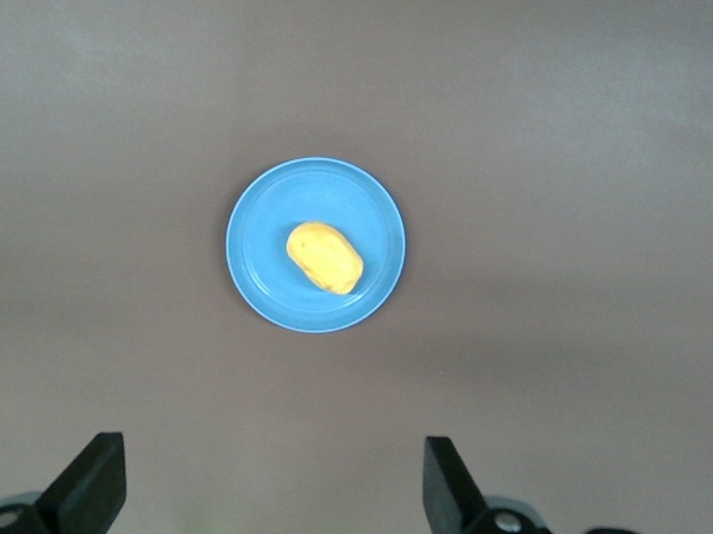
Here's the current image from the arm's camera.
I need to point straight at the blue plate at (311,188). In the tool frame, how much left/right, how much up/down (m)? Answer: Right by 0.013 m and up by 0.094 m.
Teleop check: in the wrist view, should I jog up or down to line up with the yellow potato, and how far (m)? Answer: Up by 0.031 m.
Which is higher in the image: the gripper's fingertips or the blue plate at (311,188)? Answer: The blue plate at (311,188).
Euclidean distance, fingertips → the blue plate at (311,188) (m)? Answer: Approx. 0.424 m.
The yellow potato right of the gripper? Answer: Yes.
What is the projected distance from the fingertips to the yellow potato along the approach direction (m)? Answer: Approx. 0.381 m.
